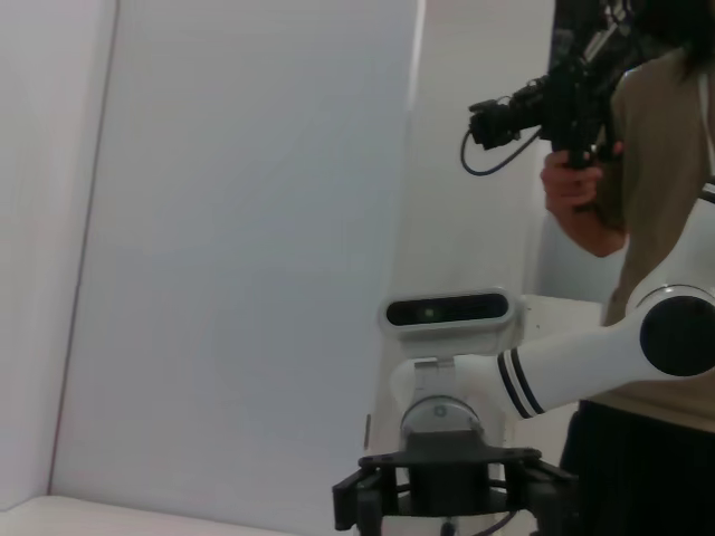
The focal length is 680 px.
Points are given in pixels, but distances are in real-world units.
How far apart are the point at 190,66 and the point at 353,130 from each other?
0.707 feet

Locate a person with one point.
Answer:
[637, 201]

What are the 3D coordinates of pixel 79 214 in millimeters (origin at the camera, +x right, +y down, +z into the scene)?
(-328, -68, 833)

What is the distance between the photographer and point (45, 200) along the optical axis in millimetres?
763

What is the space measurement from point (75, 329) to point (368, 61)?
1.593ft

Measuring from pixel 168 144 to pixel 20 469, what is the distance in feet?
1.363

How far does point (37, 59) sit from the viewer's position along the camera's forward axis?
0.718 metres

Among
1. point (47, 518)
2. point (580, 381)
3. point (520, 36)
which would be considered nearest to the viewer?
point (580, 381)

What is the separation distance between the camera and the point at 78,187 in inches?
32.48

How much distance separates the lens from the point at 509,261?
6.125 ft

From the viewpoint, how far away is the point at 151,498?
2.720ft

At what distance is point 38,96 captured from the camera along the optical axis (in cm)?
72.8

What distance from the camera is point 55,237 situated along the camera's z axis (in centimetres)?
79.2

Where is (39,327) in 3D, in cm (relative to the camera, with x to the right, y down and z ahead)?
(-35.5, 6.5, 78.6)

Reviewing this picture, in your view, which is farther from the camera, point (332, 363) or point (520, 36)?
point (520, 36)

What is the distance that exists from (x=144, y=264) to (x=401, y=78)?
1.271 ft

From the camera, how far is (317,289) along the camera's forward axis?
2.706ft

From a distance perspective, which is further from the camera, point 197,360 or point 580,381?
point 197,360
